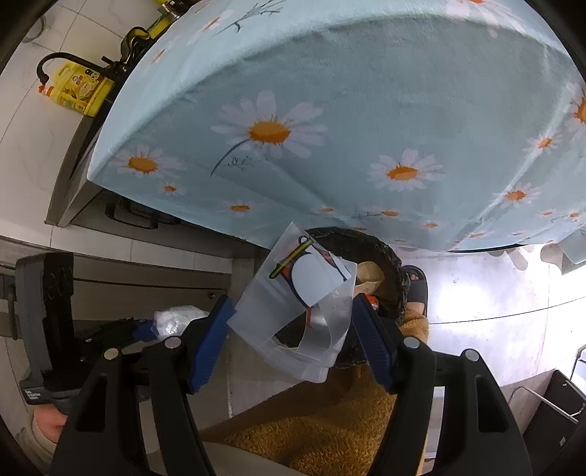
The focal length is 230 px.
[request] Which one's further back, the spot at pixel <353, 140> or the spot at pixel <119, 379>? Use a full sentence.
[reply] Of the spot at pixel <353, 140> and the spot at pixel <119, 379>, the one farther from the camera is the spot at pixel <353, 140>.
[request] For this image, determine the depth of the spot at pixel <206, 340>. (Unit: centimetres) Use a full sentence.
[reply] The distance between the lens and the spot at pixel <206, 340> is 8.0 centimeters.
[request] dist the spot at pixel <156, 97> to the spot at pixel <119, 379>? (Unit: centimetres) Use a full sentence.
[reply] The straight-line distance between the spot at pixel <156, 97> and the spot at pixel <119, 379> is 13.1 centimeters.
[request] Farther one, the spot at pixel <225, 382> or the spot at pixel <156, 97>? Use a full sentence.
[reply] Of the spot at pixel <225, 382> and the spot at pixel <156, 97>, the camera is farther from the spot at pixel <225, 382>.
[request] Find how much deeper the spot at pixel <181, 278> is than the spot at pixel <241, 186> in this image. (Unit: centimetres) Use a full sentence.
[reply] The range offset of the spot at pixel <181, 278> beyond the spot at pixel <241, 186> is 63.3 centimeters.
